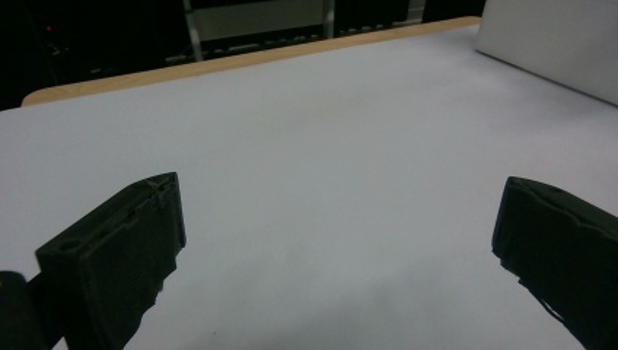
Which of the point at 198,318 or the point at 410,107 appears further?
the point at 410,107

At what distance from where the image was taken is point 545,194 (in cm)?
7.4

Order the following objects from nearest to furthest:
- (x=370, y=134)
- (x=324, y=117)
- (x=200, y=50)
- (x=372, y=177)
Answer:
(x=372, y=177)
(x=370, y=134)
(x=324, y=117)
(x=200, y=50)

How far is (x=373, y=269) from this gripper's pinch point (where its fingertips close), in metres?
0.089

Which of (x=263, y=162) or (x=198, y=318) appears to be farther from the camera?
(x=263, y=162)

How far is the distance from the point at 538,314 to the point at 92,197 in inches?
11.33

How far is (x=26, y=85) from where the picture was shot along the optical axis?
3.619 ft

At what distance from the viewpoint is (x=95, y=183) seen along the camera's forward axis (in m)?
0.239

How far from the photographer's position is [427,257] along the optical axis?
0.189 m

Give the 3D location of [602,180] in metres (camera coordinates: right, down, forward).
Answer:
(0.227, 0.004, 0.243)

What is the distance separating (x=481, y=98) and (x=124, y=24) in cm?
164.8

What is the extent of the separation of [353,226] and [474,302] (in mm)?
79

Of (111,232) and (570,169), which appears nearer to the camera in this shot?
(111,232)

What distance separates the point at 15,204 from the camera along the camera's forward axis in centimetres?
22.1

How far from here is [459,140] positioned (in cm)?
28.2

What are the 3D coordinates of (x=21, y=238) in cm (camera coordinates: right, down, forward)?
(-18.2, 4.0, 19.9)

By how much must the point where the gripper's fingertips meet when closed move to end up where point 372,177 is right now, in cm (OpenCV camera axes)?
(3.9, -0.6, 13.1)

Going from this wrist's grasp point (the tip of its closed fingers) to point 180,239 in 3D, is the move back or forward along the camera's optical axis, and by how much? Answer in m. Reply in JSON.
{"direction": "back", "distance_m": 0.026}

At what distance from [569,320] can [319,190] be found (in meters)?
0.173

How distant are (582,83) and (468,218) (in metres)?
0.267

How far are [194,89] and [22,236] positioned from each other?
215 mm

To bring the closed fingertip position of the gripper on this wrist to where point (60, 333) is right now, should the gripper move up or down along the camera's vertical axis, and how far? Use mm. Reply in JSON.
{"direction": "down", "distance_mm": 22}

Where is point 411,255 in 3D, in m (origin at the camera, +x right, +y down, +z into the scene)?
(0.062, 0.048, 0.190)

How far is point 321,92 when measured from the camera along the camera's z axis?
1.154ft

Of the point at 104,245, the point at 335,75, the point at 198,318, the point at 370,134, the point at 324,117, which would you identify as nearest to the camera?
the point at 104,245

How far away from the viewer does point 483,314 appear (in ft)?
0.535

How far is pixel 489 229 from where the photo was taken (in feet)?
0.673
